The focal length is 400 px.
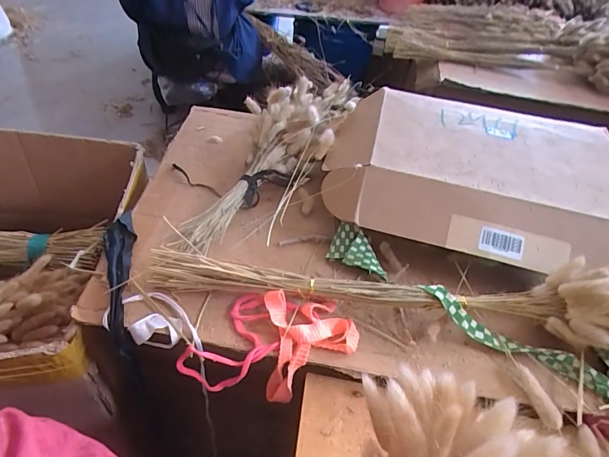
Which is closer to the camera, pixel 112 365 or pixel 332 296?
pixel 332 296

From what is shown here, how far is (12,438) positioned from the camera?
247 millimetres

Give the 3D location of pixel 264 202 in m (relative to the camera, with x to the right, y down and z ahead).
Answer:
(-0.061, -0.040, 0.593)

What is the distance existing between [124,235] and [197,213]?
98 mm

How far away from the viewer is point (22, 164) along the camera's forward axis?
2.394 feet

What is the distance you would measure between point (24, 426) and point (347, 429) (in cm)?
27.9

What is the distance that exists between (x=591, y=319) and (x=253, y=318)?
1.115 ft

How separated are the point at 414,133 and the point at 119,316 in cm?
45.0

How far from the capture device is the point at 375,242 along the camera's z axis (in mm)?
535

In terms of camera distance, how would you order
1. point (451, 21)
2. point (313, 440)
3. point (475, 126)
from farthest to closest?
point (451, 21)
point (475, 126)
point (313, 440)

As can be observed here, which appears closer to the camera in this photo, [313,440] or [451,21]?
[313,440]

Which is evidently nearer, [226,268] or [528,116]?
[226,268]

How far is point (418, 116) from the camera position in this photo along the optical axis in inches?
24.02

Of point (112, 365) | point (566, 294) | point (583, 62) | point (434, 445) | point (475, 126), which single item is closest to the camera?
point (434, 445)

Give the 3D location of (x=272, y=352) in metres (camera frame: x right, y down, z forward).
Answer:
(-0.034, 0.128, 0.412)

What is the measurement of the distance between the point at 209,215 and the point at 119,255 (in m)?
0.121

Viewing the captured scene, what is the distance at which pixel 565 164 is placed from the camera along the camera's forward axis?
571 millimetres

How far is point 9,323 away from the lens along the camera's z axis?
0.464 meters

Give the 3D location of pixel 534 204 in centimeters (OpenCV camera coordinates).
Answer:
(27.2, -2.8, 50.4)

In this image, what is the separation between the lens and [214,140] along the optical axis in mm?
625

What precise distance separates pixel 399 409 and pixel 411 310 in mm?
252

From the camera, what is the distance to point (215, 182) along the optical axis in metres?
0.608

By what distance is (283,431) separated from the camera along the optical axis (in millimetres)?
702
